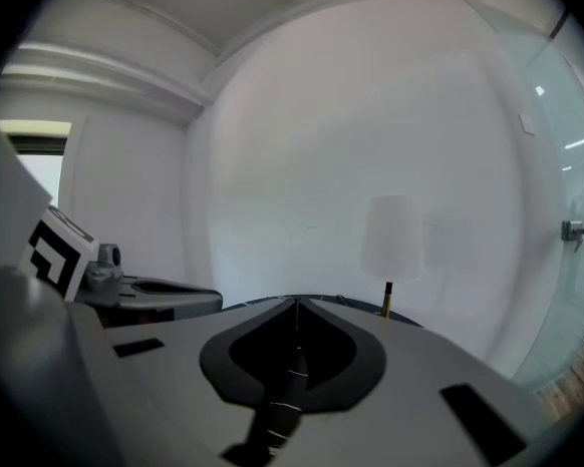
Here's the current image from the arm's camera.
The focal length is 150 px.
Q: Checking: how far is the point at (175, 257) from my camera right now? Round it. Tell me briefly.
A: Roughly 126 cm.
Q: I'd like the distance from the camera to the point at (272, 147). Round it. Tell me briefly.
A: Looks like 70 cm.
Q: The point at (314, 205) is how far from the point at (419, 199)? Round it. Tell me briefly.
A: About 42 cm, straight-line.
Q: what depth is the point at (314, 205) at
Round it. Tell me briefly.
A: Estimated at 64 cm.
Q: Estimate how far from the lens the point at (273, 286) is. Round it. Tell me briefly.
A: That's 80 cm.
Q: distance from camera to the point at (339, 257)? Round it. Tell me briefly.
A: Roughly 61 cm from the viewpoint.
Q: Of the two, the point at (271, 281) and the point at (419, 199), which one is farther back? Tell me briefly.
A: My answer is the point at (271, 281).
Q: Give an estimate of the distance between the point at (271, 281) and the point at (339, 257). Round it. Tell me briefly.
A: About 40 cm, straight-line.
